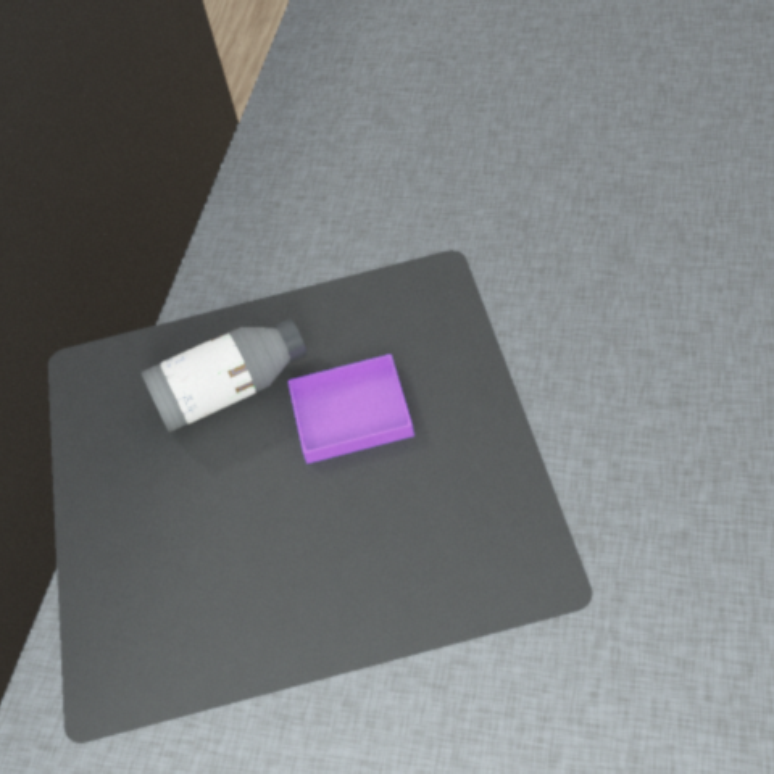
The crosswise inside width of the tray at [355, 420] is 6.5 cm.
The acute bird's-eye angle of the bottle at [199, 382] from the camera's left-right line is 26°.
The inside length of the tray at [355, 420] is 7.5 cm.
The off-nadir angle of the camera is 39°.
